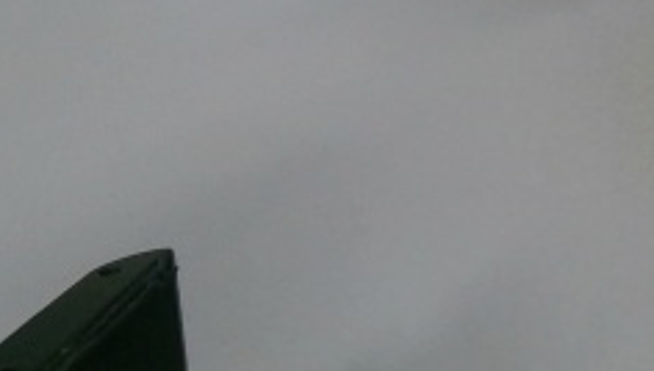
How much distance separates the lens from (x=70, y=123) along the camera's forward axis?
0.636ft

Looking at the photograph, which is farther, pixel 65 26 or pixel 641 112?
pixel 65 26

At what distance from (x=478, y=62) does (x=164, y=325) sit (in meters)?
0.166

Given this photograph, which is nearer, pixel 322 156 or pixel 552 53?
pixel 322 156

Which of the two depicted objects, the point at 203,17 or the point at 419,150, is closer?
the point at 419,150

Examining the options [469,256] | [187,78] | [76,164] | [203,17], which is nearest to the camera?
[469,256]

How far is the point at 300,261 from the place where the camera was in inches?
6.28

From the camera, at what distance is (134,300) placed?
0.257 ft

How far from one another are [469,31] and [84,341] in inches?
7.78

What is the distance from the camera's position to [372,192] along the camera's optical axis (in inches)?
6.94

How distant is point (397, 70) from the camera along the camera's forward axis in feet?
0.701

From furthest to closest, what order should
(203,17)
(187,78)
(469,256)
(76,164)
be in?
1. (203,17)
2. (187,78)
3. (76,164)
4. (469,256)

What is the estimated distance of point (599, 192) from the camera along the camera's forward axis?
0.581 ft

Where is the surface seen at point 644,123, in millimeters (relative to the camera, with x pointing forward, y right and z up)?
(198, 109, 22)

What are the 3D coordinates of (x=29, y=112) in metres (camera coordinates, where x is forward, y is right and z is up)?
(0.197, -0.092, 0.022)

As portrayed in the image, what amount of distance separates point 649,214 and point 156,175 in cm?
14.6

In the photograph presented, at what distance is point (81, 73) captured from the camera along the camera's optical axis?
8.24 inches

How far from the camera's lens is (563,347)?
0.466ft

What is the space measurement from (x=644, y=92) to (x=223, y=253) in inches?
6.21

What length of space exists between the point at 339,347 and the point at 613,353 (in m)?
0.069

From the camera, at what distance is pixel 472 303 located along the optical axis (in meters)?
0.151

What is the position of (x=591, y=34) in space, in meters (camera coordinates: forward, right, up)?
(0.232, 0.104, 0.059)

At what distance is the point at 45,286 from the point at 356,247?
7.9 centimetres
